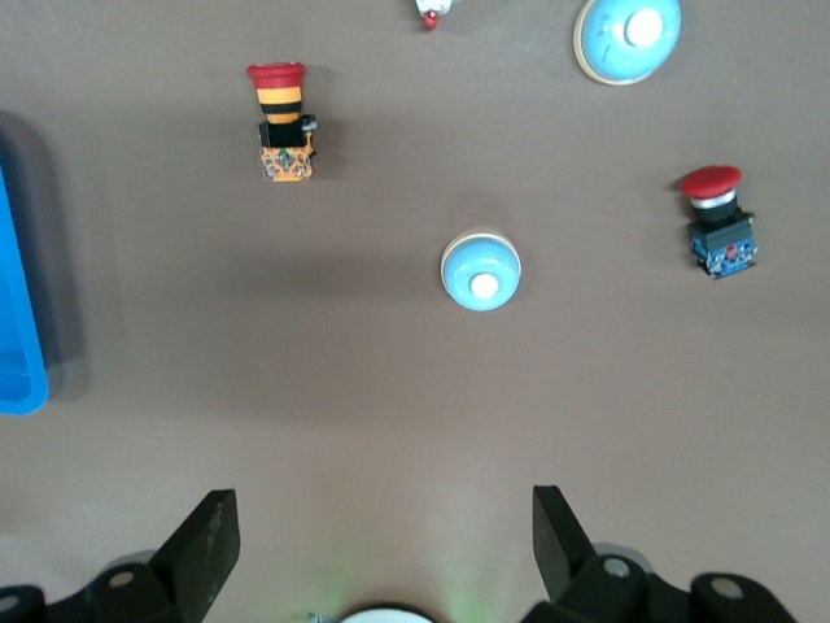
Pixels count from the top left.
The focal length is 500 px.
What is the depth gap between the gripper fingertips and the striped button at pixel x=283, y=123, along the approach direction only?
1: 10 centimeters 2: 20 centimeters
2: 20 centimeters
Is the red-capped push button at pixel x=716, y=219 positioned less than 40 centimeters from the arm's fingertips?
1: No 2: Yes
2: Yes
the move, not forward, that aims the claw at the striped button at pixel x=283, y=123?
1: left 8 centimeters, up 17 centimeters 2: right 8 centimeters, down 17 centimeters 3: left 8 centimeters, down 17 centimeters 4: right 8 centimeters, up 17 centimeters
1: left 8 centimeters, up 17 centimeters
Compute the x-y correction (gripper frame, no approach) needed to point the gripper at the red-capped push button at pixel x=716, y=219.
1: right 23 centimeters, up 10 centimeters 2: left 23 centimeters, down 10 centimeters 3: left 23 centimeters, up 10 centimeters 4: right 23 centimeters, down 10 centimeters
1: right 23 centimeters, up 10 centimeters
